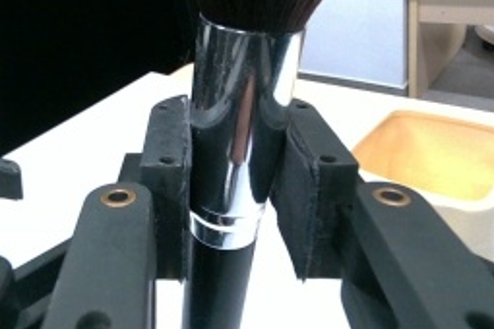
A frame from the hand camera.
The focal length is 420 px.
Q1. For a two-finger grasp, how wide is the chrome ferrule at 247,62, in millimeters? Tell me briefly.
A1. A gripper closing on the chrome ferrule at 247,62 needs an opening of about 19 millimeters.

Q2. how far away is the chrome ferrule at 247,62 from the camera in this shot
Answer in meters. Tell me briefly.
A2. The estimated depth of the chrome ferrule at 247,62 from the camera is 0.077 meters.

